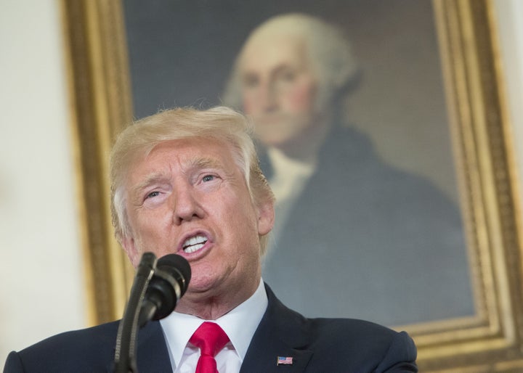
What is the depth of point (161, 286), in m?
3.967
